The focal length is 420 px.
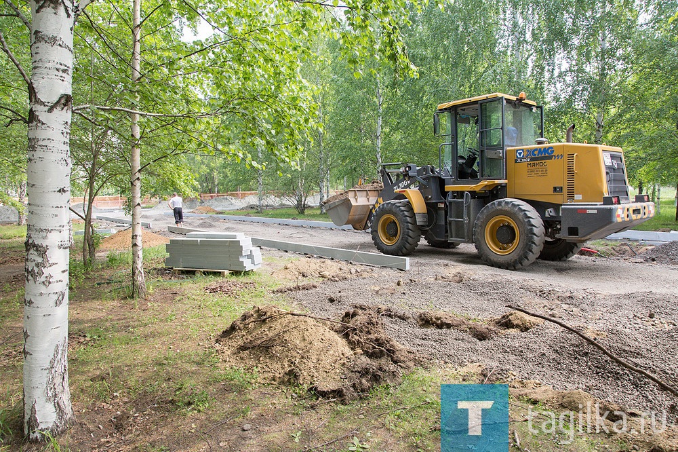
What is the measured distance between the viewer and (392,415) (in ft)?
9.77

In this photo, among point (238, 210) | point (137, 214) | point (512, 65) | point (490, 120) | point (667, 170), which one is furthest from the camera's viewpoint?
point (238, 210)

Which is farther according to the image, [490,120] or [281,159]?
[490,120]

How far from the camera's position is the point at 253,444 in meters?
2.73

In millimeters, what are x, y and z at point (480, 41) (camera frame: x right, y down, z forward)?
(6016, -7834, 17781)

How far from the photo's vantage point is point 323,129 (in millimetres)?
5445

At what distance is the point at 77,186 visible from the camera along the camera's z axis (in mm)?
10570

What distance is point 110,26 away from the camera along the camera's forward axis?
727 cm

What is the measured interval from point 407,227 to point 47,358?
785 cm

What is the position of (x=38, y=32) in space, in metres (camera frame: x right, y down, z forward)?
(-1.90, -1.22, 2.64)

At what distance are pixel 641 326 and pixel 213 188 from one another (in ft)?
180

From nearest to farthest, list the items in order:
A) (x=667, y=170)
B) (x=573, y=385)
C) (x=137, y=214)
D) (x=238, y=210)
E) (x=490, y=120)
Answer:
(x=573, y=385)
(x=137, y=214)
(x=490, y=120)
(x=667, y=170)
(x=238, y=210)

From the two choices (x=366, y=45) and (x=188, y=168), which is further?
(x=188, y=168)

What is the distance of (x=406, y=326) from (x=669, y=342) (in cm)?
246

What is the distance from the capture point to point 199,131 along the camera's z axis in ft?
15.3

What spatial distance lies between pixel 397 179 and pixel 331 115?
480 inches

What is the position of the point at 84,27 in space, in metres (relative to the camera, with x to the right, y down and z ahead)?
(-3.06, -2.39, 5.03)

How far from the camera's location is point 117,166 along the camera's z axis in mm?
8859

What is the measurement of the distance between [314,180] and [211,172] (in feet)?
90.5

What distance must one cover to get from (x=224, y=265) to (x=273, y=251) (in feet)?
10.9

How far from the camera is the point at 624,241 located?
1138 cm

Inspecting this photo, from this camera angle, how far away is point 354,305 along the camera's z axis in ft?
17.6

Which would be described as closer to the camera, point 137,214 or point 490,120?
point 137,214
